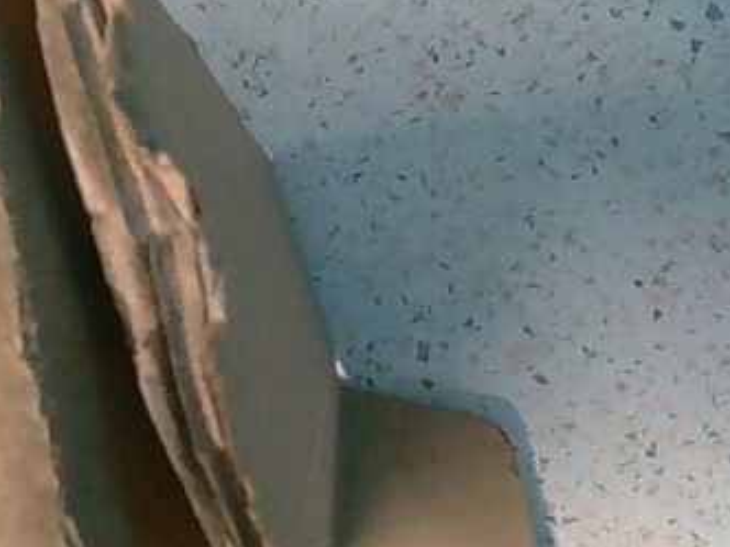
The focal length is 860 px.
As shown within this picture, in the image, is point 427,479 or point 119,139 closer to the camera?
point 119,139

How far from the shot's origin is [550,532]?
0.21 metres

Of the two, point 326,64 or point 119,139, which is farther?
point 326,64

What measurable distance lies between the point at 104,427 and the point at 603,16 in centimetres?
18.6

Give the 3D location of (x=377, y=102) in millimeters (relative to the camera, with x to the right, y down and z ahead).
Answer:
(3, -41, 209)

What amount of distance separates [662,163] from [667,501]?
0.261 ft

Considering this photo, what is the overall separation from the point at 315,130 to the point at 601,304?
0.261 ft

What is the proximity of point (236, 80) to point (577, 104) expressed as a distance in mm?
82

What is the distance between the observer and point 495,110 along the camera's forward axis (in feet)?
0.69

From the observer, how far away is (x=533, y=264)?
208 millimetres

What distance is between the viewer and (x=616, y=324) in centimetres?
20.8

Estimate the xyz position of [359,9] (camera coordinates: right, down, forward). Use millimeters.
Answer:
(-2, -64, 209)

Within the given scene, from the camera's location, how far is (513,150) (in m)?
0.21

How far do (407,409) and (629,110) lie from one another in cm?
8.8

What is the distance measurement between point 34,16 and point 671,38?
184 millimetres

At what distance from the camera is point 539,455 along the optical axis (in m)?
0.21

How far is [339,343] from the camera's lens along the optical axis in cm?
20.6

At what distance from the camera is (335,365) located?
20.4cm

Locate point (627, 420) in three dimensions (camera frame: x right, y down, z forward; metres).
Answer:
(0.061, 0.035, 0.208)

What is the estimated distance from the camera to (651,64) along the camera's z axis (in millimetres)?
210

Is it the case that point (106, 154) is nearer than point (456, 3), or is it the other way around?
point (106, 154)
